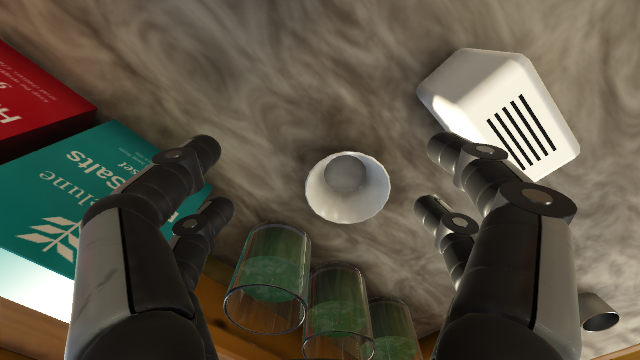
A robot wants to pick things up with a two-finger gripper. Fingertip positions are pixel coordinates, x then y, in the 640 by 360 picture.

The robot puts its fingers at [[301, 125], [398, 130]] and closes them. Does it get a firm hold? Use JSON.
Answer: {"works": false, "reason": "slips"}

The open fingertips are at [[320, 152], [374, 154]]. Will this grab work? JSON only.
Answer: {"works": false, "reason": "too_narrow"}

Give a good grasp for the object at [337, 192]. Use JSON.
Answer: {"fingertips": [[302, 180], [388, 168]]}

